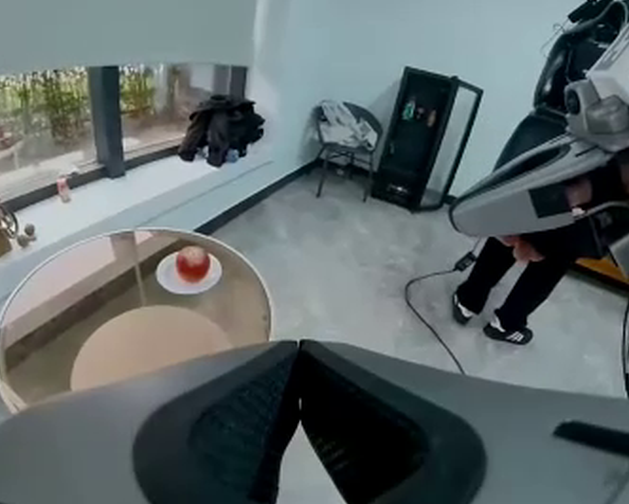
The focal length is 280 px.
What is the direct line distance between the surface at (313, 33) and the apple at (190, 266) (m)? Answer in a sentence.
The apple at (190, 266) lies at a distance from the surface at (313, 33) of about 2.00 metres.

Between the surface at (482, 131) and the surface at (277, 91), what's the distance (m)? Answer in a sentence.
The Euclidean distance from the surface at (482, 131) to the surface at (277, 91) measures 1.84 metres.

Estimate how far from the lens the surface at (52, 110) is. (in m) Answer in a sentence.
In camera coordinates, the surface at (52, 110) has a depth of 0.80 metres.

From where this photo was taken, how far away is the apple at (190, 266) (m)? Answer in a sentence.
From where the picture was taken, the apple at (190, 266) is about 0.64 metres away.

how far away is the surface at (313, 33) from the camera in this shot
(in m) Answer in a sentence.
The z-distance from the camera to the surface at (313, 33) is 1.74 metres.

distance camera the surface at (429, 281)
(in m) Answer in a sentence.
From the lens, the surface at (429, 281) is about 1.67 metres away.

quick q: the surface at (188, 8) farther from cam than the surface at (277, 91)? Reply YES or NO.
NO

